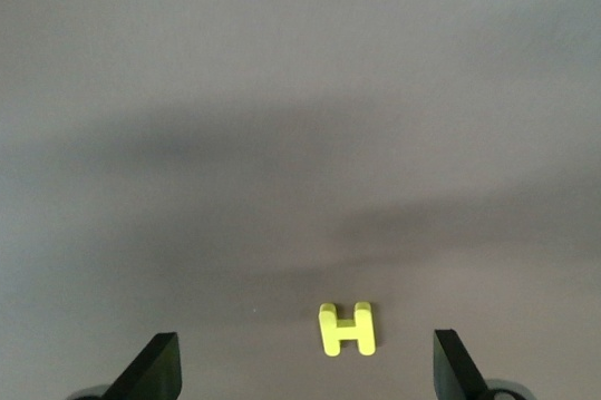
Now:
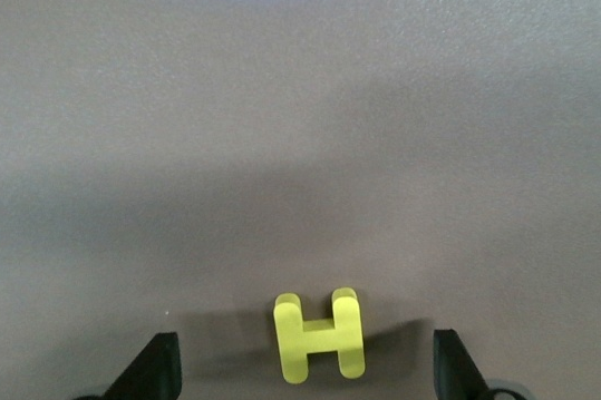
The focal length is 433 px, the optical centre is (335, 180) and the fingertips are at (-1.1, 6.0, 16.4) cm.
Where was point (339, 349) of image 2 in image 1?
[359, 338]
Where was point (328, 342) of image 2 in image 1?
[351, 333]
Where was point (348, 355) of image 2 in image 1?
[365, 343]
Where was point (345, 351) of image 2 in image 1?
[363, 340]
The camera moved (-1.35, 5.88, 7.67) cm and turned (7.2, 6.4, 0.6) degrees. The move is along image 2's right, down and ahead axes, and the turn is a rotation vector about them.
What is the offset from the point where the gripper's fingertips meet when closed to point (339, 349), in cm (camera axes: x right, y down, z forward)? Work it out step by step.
Same point in image 1: (359, 338)
Lens distortion: small
Corrected for the turn = (359, 338) rotated by (-7.2, -6.4, -0.6) degrees = (313, 403)
Disparity in y = 403 − 349 = 54 px
Pixels from centre = 403 − 180 = 223 px
Depth = (focal length × move down − pixels from centre × move ahead) / disparity = (433 × 5.88 − 223 × 7.67) / 54 = (2546.04 − 1710.41) / 54 = 835.63 / 54 = 15.5 cm
Right of the camera = (x − centre x) × depth / focal length = (339 − 335) × 15.5 / 433 = 0.1 cm
Down from the camera = (y − centre y) × depth / focal length = (349 − 180) × 15.5 / 433 = 6.0 cm
Offset = (right, down, depth) − fingertips = (0.1, 6.0, 15.5) − (-1.1, 6.0, 16.4) = (1.2, 0.0, -0.9) cm
Would closing now pinch that exact spot? yes
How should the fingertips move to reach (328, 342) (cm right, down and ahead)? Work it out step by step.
Same point in image 1: (351, 333)
Lens distortion: small
Corrected for the turn = (351, 333) rotated by (-7.2, -6.4, -0.6) degrees = (304, 398)
Disparity in y = 398 − 342 = 56 px
Pixels from centre = 398 − 180 = 218 px
Depth = (focal length × move down − pixels from centre × move ahead) / disparity = (433 × 5.88 − 218 × 7.67) / 56 = (2546.04 − 1672.06) / 56 = 873.98 / 56 = 15.6 cm
Right of the camera = (x − centre x) × depth / focal length = (328 − 335) × 15.6 / 433 = -0.3 cm
Down from the camera = (y − centre y) × depth / focal length = (342 − 180) × 15.6 / 433 = 5.8 cm
Offset = (right, down, depth) − fingertips = (-0.3, 5.8, 15.6) − (-1.1, 6.0, 16.4) = (0.8, -0.2, -0.8) cm
Would closing now pinch that exact spot? yes
